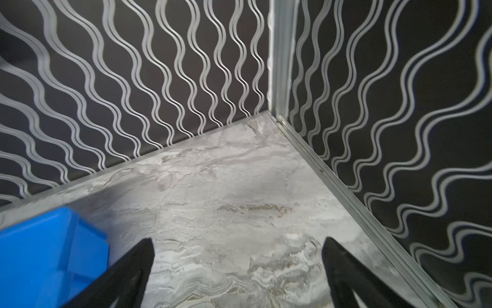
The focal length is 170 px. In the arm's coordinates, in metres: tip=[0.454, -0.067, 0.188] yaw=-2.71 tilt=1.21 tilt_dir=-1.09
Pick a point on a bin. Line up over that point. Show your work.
Bin: at (40, 248)
Going straight down, the gripper lands at: (253, 288)
Gap right in the image ≈ -0.234 m
Gap up in the image ≈ 0.030 m
Image right, in the arm's axes = (cos(yaw), sin(yaw)) = (cos(-2.71), sin(-2.71)) = (-0.908, -0.418)
Image up, in the arm's axes = (-sin(yaw), cos(yaw)) = (0.418, -0.908)
Move = gap right · image right + gap up · image up = -0.234 · (-0.908, -0.418) + 0.030 · (0.418, -0.908) = (0.225, 0.071) m
New position = tip + move = (0.454, -0.067) + (0.225, 0.071) = (0.679, 0.004) m
Distance to move = √(0.225² + 0.071²) = 0.236 m
Lined up before moving (within 0.02 m)? 0.236 ≥ 0.02, so no
